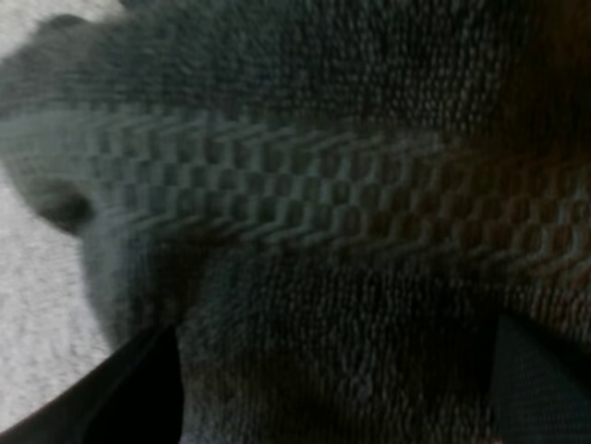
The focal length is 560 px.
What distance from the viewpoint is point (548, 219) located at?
0.337 ft

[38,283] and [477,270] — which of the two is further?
[38,283]

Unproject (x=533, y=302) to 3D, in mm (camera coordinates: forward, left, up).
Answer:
(111, -45, -14)

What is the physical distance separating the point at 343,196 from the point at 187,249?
0.125 ft

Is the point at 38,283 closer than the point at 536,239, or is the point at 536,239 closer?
the point at 536,239

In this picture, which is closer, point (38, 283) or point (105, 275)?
point (105, 275)

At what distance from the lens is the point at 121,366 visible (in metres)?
0.100

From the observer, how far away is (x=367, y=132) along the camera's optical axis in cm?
10.4

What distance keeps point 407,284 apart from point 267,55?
5.1cm

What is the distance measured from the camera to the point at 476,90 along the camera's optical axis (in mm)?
104

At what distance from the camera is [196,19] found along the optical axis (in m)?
0.109

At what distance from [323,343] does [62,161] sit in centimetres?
7.1

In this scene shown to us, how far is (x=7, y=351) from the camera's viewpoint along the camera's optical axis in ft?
0.653

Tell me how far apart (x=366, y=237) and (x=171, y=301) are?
48 millimetres

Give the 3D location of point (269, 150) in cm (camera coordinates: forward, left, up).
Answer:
(10.4, 0.6, 1.5)

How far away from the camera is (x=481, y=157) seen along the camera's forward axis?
0.102 meters

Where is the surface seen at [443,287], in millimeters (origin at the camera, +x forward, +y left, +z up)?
(108, -27, -11)

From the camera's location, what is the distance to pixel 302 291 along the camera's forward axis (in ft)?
0.360

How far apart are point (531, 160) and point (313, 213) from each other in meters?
0.041

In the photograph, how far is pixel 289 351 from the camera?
0.374ft

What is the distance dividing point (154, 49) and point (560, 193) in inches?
3.22
